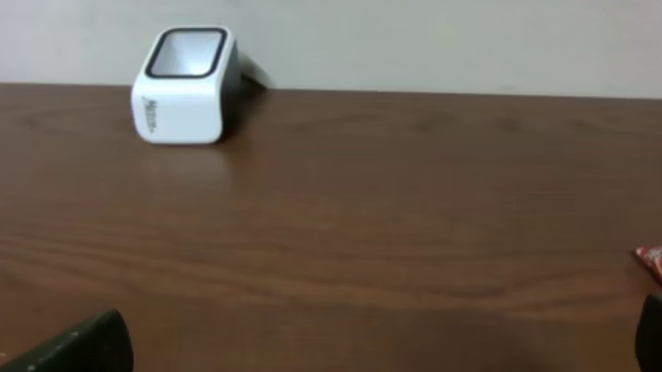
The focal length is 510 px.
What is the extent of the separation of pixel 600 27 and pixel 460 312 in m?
0.390

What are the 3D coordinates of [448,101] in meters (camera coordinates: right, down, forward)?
(0.138, -0.098, 0.579)

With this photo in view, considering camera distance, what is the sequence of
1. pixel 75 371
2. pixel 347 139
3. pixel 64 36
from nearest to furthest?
pixel 75 371
pixel 347 139
pixel 64 36

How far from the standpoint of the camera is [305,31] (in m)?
0.586

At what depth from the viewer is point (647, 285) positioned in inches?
12.77

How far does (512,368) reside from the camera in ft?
0.923

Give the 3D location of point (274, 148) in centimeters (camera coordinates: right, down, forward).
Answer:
(-5.5, -3.8, 50.7)

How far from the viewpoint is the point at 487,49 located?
0.558 m

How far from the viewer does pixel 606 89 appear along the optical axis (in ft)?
1.835

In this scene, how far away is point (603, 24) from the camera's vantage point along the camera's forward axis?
52.0 centimetres

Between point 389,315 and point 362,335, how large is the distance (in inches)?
0.89

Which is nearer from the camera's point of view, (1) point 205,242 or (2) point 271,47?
(1) point 205,242

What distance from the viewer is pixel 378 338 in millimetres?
306

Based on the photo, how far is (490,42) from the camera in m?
0.554

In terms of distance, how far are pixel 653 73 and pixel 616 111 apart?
6.4 centimetres

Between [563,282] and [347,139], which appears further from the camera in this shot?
[347,139]

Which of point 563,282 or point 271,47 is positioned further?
point 271,47

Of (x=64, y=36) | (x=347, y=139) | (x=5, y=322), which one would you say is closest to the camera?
(x=5, y=322)

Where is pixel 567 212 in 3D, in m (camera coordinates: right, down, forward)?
(0.193, 0.022, 0.395)

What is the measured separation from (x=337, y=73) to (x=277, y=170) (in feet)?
0.625

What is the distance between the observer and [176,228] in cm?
40.9

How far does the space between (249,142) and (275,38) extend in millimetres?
150

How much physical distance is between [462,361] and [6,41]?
67.2 centimetres
